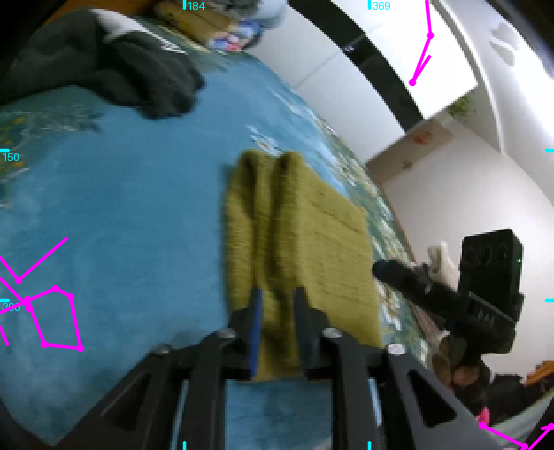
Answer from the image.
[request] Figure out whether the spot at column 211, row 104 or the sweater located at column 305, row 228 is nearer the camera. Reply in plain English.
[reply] From the camera's viewpoint, the closer of the sweater located at column 305, row 228 and the spot at column 211, row 104 is the sweater located at column 305, row 228.
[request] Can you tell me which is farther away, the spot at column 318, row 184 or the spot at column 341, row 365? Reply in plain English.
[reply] In this photo, of the spot at column 318, row 184 and the spot at column 341, row 365, the more distant one is the spot at column 318, row 184.
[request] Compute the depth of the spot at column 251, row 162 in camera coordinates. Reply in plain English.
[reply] In camera coordinates, the spot at column 251, row 162 has a depth of 255 millimeters.
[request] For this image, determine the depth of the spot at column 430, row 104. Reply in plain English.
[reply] The spot at column 430, row 104 sits 1355 millimeters from the camera.
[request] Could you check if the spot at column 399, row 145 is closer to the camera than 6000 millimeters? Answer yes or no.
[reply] yes
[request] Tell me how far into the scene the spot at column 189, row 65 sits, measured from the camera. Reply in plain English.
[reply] Along the camera's viewing axis, the spot at column 189, row 65 is 243 millimeters out.
